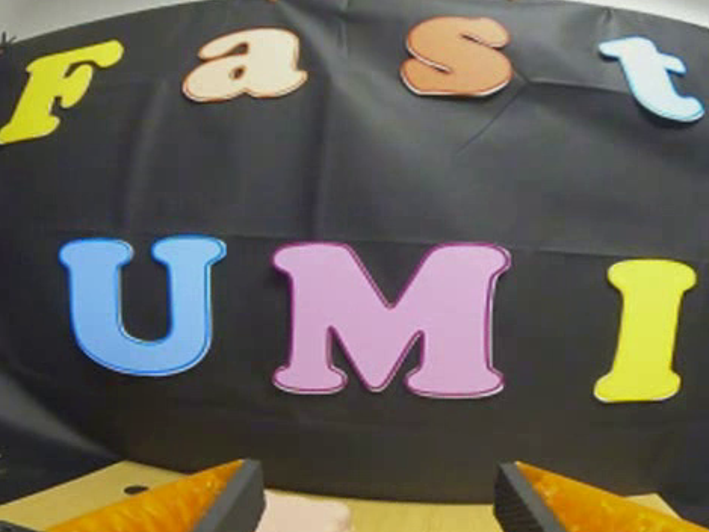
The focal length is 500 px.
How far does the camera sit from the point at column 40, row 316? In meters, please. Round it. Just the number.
0.77
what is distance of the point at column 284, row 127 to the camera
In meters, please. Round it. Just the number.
0.80
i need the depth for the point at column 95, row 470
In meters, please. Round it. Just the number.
0.86
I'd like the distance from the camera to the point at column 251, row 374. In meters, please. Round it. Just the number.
0.78
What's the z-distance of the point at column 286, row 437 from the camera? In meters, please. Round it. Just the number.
0.77
